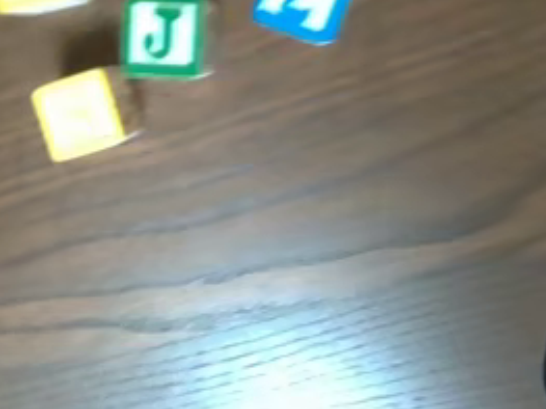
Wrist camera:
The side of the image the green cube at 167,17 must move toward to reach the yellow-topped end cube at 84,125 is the left.
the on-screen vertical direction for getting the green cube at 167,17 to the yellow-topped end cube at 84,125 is down
